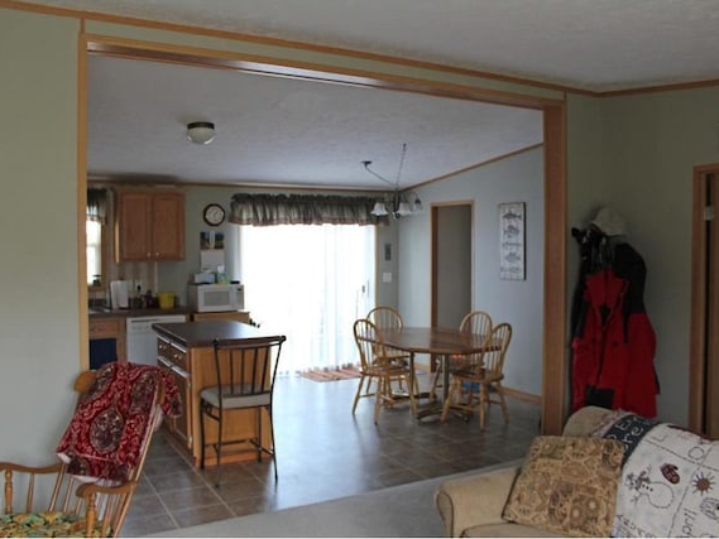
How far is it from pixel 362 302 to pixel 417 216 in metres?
1.34

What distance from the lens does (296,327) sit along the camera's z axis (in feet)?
26.5

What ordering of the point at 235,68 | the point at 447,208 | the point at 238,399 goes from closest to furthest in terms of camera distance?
the point at 235,68
the point at 238,399
the point at 447,208

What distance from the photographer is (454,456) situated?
4754 millimetres

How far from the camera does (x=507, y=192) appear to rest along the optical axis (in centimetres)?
676

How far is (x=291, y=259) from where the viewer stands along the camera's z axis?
26.4 feet

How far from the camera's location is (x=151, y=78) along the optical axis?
3791 millimetres

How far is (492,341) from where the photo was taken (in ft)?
18.6

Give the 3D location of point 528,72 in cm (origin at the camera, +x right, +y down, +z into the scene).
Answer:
(100, -117, 386)

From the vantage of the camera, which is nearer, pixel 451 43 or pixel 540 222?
pixel 451 43

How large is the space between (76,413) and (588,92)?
142 inches

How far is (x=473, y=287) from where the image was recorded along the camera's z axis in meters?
7.35

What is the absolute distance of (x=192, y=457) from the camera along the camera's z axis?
465 centimetres

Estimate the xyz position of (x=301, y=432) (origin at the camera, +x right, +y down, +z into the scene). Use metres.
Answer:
(-0.49, 1.36, 5.41)

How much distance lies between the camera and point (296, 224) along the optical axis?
25.9ft

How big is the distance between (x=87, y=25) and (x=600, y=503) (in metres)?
2.91

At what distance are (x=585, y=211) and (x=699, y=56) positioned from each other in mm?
1201

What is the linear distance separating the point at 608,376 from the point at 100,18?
11.3 ft

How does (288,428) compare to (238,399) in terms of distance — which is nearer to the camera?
(238,399)

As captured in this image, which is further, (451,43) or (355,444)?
(355,444)

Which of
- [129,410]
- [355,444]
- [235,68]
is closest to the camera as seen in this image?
[129,410]

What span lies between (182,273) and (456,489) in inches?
216

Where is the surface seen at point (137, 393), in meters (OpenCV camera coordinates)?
(-0.94, 0.52, 2.72)
